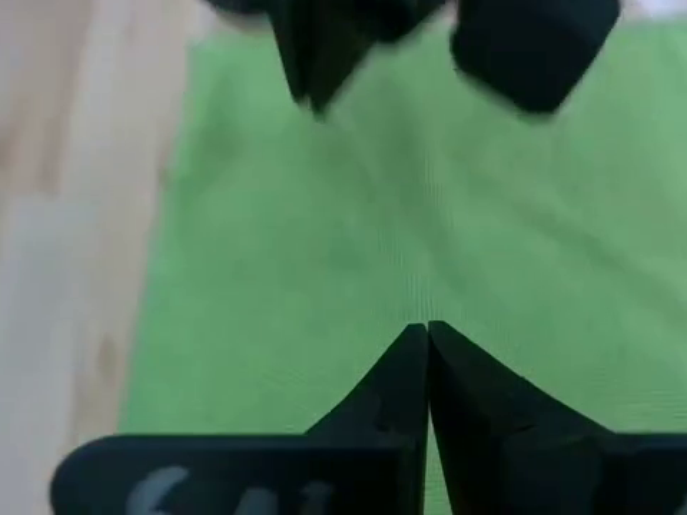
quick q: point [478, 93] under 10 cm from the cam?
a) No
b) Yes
a) No
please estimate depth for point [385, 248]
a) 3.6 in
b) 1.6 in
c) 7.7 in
c) 7.7 in
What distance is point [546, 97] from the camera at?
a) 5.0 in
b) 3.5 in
a) 5.0 in
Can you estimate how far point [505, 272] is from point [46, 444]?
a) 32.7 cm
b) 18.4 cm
b) 18.4 cm
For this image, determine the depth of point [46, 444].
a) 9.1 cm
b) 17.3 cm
b) 17.3 cm
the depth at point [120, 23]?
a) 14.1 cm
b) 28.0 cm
b) 28.0 cm
